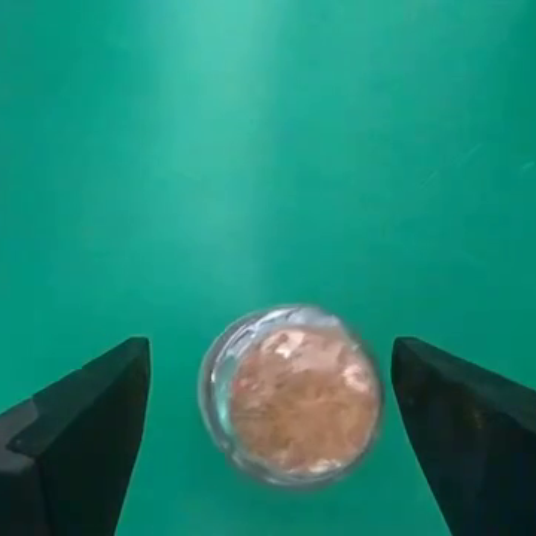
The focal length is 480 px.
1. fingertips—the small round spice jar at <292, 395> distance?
0.015 m
